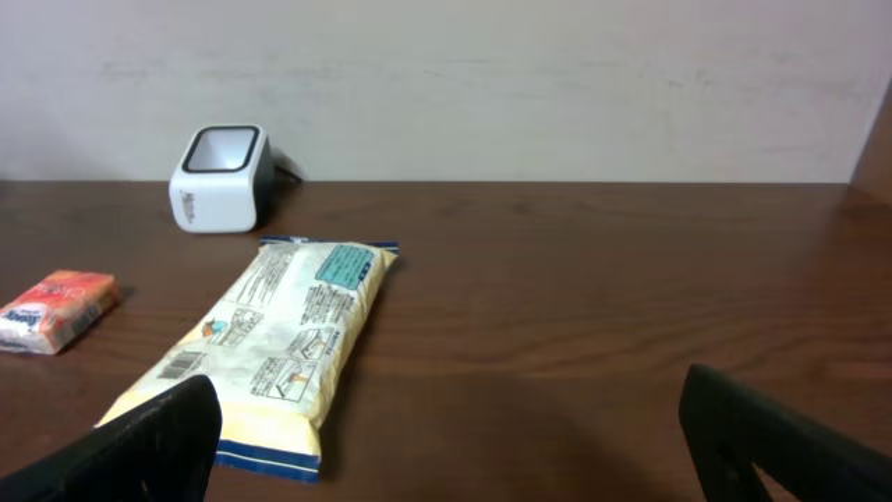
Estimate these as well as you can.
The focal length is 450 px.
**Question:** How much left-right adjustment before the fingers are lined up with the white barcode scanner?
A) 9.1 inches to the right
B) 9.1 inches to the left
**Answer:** B)

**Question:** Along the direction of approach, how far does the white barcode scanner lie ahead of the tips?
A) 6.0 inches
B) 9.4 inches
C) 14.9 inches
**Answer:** C)

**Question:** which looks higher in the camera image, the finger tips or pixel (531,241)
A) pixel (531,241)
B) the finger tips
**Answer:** A)

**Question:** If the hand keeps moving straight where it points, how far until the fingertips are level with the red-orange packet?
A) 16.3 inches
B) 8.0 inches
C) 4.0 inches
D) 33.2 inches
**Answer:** B)

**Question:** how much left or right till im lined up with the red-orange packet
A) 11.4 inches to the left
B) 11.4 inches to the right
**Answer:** A)

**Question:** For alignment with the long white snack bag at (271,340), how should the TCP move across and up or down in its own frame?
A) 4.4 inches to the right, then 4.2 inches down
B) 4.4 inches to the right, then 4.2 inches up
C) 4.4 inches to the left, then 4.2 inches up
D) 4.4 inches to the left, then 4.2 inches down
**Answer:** D)

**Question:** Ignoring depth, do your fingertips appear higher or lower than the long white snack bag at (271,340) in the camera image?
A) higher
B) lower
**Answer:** B)

